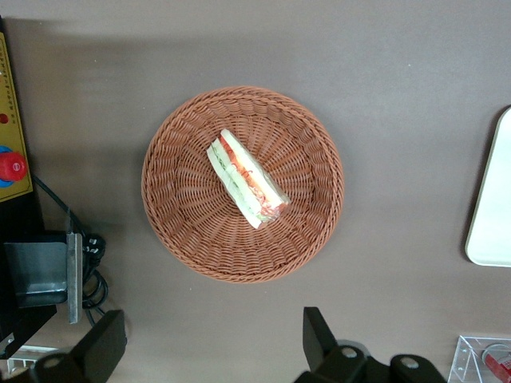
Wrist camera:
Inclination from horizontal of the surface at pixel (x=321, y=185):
64 degrees
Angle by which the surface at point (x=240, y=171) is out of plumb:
50 degrees
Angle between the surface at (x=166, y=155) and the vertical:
29 degrees
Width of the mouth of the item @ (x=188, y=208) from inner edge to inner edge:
27.1 centimeters
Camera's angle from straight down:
13 degrees
